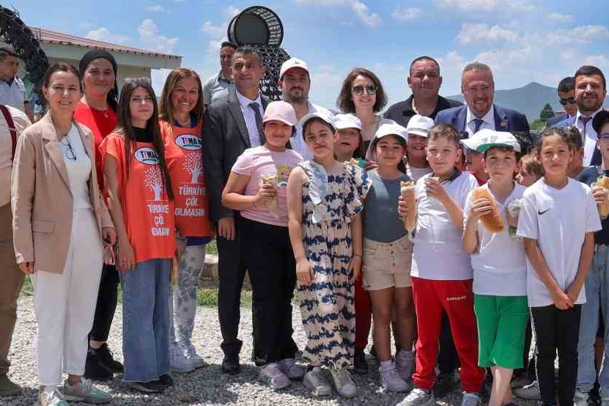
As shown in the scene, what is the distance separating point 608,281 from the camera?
4.62 m

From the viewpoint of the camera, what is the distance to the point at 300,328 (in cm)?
770

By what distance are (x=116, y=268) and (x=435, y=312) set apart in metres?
2.22

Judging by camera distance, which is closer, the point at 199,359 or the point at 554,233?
the point at 554,233

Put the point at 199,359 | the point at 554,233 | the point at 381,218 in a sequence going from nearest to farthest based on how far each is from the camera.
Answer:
the point at 554,233 < the point at 381,218 < the point at 199,359

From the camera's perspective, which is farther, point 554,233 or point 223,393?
point 223,393

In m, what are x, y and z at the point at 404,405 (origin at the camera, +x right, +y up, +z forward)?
(0.62, -1.25, 4.89)

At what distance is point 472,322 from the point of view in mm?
4760

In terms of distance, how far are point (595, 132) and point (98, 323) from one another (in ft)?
12.0

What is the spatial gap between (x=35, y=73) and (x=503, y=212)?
924 cm

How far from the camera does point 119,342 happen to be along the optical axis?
7198 millimetres

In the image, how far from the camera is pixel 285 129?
5.48 metres

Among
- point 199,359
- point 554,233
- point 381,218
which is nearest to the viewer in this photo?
point 554,233

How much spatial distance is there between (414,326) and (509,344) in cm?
104

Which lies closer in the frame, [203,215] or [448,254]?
[448,254]

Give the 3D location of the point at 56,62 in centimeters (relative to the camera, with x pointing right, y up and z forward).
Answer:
(-151, 87, 508)

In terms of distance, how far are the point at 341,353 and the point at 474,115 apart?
6.37ft

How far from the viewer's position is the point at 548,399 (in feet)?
14.5

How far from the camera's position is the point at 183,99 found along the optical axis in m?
5.57

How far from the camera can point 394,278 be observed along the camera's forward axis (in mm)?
5197

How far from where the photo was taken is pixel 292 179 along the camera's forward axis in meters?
5.16

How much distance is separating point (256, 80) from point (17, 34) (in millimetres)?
7152

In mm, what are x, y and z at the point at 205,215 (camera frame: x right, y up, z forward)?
(-684, -88, 5711)
